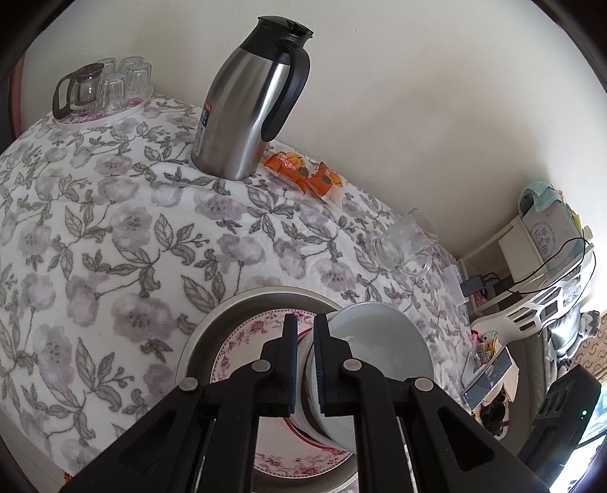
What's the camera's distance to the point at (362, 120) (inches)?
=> 17.7 inches.
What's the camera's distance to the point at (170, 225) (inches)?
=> 10.8 inches.
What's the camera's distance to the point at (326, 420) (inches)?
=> 4.5 inches.
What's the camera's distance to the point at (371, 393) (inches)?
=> 2.5 inches.
